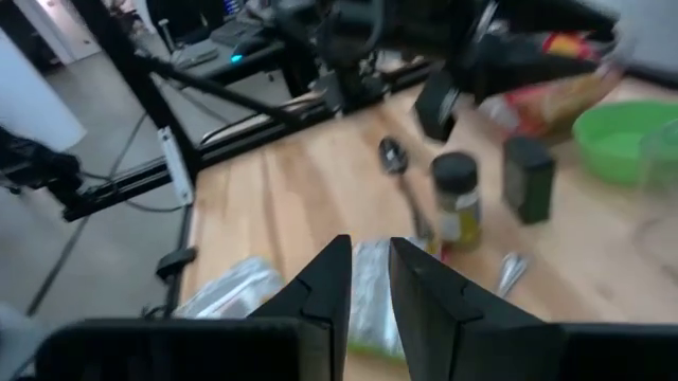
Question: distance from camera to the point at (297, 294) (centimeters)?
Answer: Maybe 6.8cm.

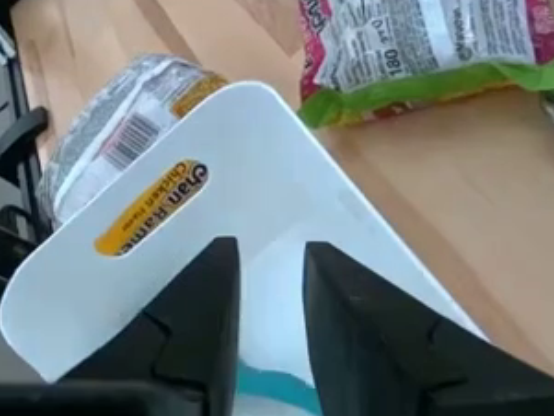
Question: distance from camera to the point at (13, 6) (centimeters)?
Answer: Maybe 62.6cm.

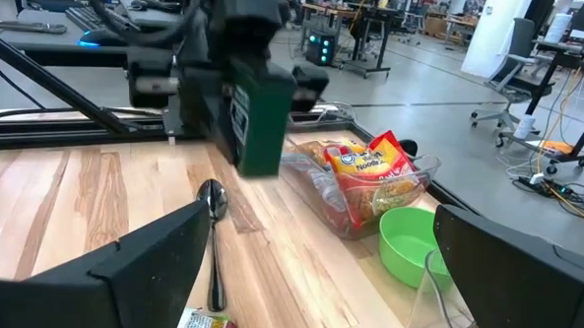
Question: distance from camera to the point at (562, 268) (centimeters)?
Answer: Maybe 6.2cm.

